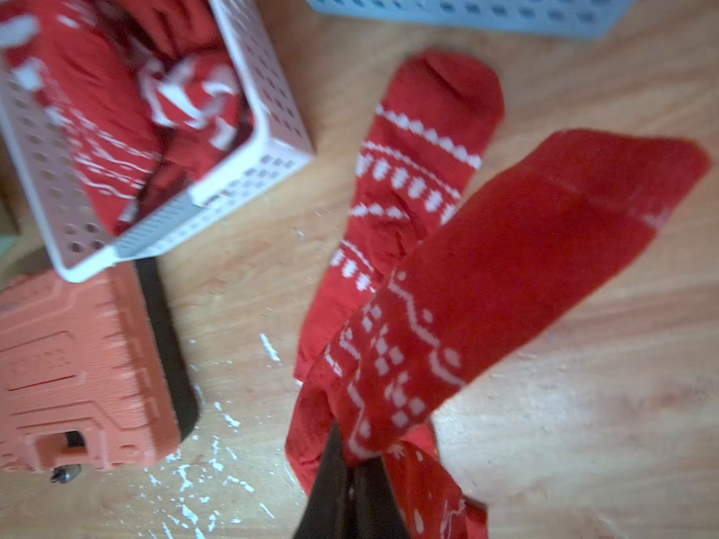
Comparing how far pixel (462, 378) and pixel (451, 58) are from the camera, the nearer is pixel (462, 378).
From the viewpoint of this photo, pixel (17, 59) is 0.233 metres away.
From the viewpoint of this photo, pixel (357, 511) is 0.067 metres away.
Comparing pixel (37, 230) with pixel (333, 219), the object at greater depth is pixel (37, 230).
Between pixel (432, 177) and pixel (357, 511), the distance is 0.186 metres.
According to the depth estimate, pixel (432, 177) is 0.209 metres from the camera.
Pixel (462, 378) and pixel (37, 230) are 0.520 metres apart.
